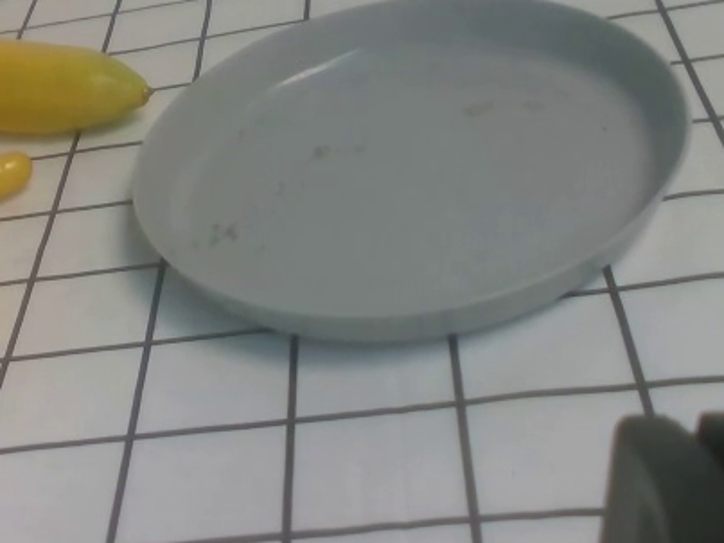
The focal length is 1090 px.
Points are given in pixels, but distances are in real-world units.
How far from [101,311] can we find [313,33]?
0.519 feet

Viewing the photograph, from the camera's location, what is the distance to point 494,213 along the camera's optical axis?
36.5cm

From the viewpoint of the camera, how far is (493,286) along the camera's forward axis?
33.8 centimetres

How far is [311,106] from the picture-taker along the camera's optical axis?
43.3 centimetres

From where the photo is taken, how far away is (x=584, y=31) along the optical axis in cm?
41.8

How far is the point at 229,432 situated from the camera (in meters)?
0.313

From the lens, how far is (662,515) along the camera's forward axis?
0.095 metres

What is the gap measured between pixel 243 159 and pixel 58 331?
0.332 feet

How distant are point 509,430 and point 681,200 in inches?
4.31

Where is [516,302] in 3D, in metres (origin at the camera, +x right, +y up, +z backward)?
(0.045, -0.009, -0.321)

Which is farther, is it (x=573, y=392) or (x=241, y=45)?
(x=241, y=45)

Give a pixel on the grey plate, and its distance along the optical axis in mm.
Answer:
(408, 168), 392 mm

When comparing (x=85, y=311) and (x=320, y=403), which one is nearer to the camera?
(x=320, y=403)

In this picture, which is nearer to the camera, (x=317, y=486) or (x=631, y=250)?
(x=317, y=486)

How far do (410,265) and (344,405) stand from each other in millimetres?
59

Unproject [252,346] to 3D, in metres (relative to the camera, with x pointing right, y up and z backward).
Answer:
(-0.034, -0.023, -0.339)

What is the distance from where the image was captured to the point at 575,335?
322 mm

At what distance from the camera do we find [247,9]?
1.680ft
